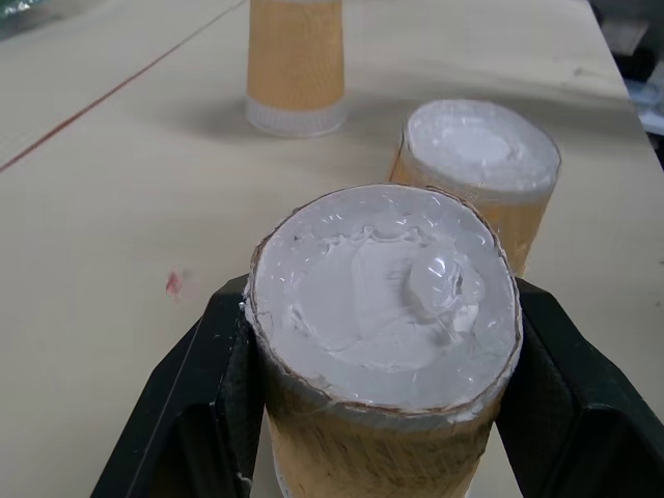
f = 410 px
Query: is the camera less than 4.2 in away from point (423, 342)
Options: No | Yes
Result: Yes
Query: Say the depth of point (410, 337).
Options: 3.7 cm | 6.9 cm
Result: 6.9 cm
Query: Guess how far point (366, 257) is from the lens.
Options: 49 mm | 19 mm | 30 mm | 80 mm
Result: 80 mm
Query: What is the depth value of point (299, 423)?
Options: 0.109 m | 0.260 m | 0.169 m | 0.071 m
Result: 0.071 m
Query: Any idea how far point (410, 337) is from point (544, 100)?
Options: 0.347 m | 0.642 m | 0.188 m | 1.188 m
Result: 0.347 m
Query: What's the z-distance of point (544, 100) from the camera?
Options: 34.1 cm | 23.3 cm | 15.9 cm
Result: 34.1 cm
